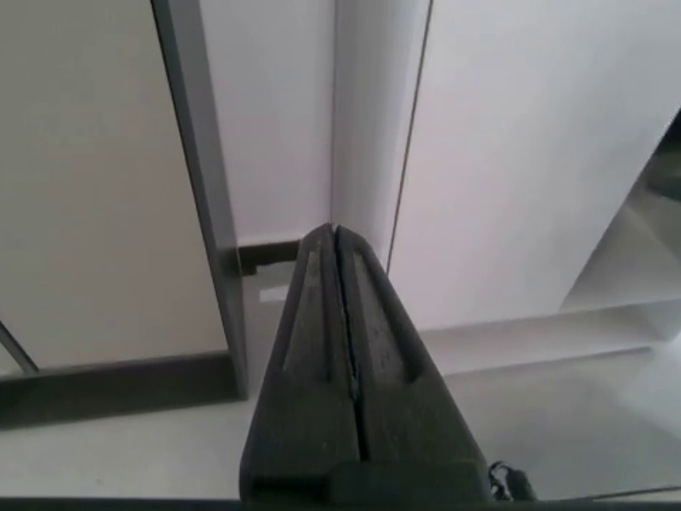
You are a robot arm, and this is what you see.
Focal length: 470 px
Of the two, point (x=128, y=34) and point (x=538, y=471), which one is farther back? point (x=538, y=471)
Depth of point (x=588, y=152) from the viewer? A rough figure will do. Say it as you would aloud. seventeen inches
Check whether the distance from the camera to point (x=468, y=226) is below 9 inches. no
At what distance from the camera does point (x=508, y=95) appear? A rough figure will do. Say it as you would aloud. fifteen inches
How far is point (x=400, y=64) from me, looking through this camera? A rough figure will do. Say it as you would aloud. fourteen inches
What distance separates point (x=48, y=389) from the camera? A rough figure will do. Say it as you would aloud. twenty-two inches
